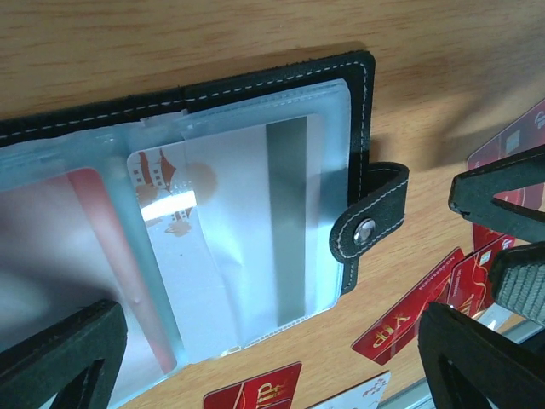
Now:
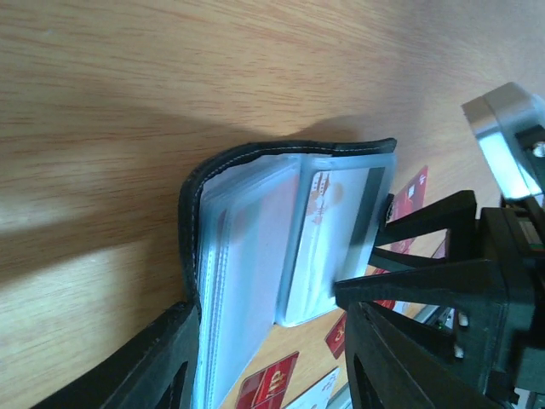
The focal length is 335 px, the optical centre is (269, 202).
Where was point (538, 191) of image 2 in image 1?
out of view
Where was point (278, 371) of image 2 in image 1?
[268, 384]
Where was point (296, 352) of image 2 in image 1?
[297, 362]
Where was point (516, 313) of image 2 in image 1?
out of view
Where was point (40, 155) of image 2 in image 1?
out of view
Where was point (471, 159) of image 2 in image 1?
out of view
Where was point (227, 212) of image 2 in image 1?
out of view
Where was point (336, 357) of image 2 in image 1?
[382, 363]
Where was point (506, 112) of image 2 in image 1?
out of view
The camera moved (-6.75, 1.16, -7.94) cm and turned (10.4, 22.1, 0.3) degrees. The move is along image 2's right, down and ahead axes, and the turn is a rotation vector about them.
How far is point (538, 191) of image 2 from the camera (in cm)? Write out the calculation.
Match in image 1: out of view, so can't triangulate
Depth: about 12.8 cm
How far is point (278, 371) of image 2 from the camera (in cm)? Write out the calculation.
Match in image 1: (268, 384)
Lens distortion: small
Corrected for the turn = (268, 384) rotated by (-10.4, -22.1, -0.3) degrees = (123, 495)
Parallax in x = 123 - 278 = -155 px
Pixels from centre = 123 - 269 = -146 px
Depth = (focal length * move right - pixels from centre * move ahead) / parallax = (335 * (-6.75) - (-146) * (-7.94)) / (-155) = (-2261.25 - 1159.24) / (-155) = -3420.49 / (-155) = 22.1 cm
